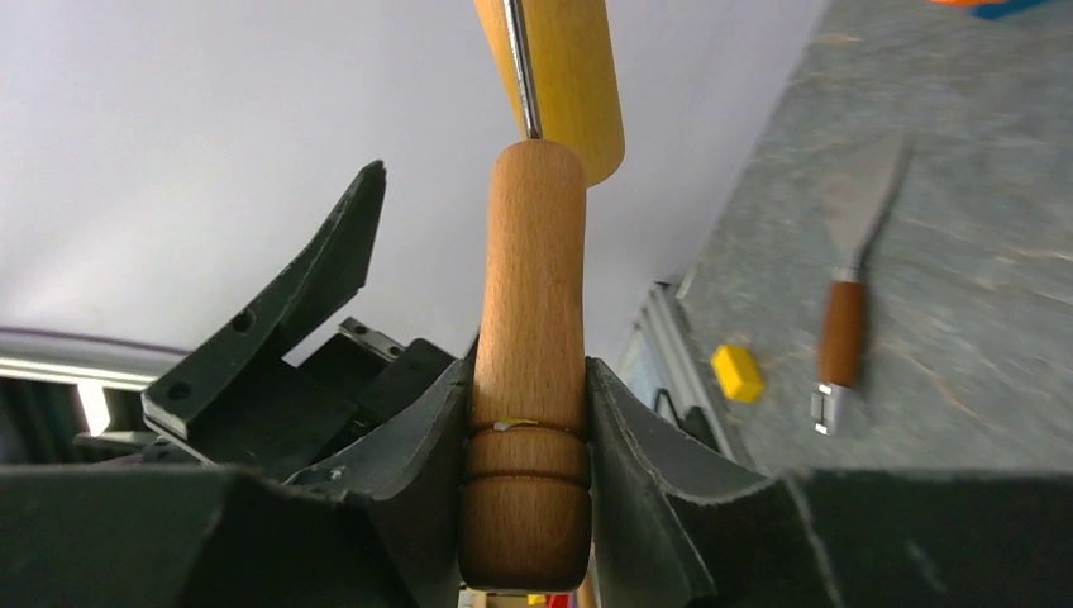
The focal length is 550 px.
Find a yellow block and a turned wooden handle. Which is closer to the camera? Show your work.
Yellow block: at (735, 367), depth ≈ 50.8 cm
Turned wooden handle: at (843, 326), depth ≈ 39.0 cm
Depths: 39.0 < 50.8
Closer: turned wooden handle
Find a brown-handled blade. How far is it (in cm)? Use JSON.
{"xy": [858, 189], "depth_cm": 42.2}
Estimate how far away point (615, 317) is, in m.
0.787
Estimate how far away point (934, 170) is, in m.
0.360
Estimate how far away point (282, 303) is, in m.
0.210
